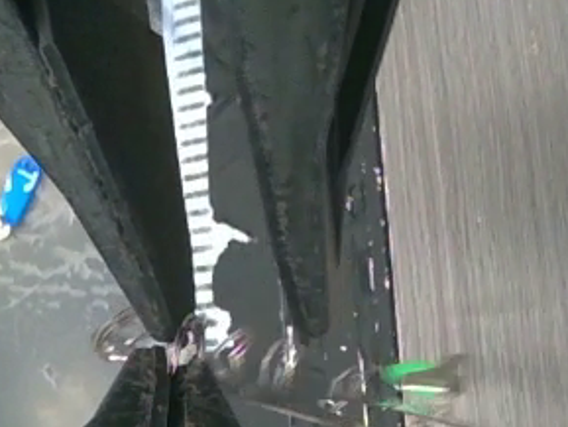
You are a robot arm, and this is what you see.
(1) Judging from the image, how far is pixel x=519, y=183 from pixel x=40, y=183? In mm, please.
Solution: Around 298 mm, point to point.
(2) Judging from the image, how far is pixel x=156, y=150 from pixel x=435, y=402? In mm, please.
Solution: Around 330 mm, point to point.
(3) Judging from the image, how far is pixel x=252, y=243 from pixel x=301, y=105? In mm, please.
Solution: Around 375 mm, point to point.
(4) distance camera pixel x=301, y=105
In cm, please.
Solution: About 11.6 cm.
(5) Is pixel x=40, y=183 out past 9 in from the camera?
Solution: yep
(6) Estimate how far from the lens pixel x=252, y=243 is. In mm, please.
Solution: About 489 mm.
